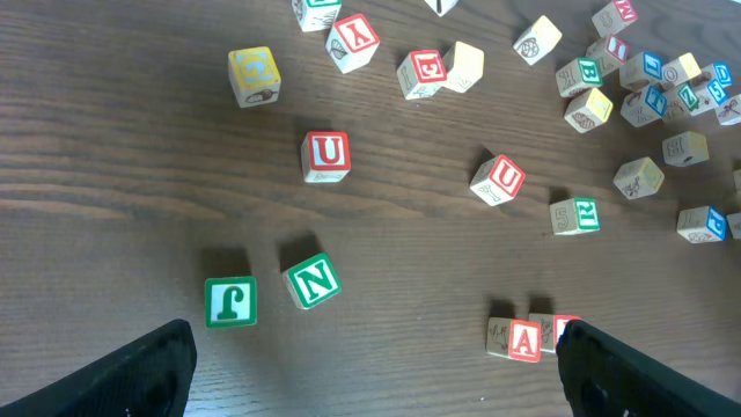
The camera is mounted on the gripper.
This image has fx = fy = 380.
Estimate how far the cube near x=353, y=41 sits to the left or right of the gripper tips. Give it in inches. Answer: left 0.6 inches
To center the gripper on the green block near x=313, y=279, go left or right? Answer: left
How far do I need to slide sideways to line up with the red-edged block near x=526, y=330? Give it in inches. Answer: right 4.9 inches
In the direction the fingers point, how far is the red-edged block near x=526, y=330 ahead of the jaws? Give it in inches. Answer: 6.2 inches
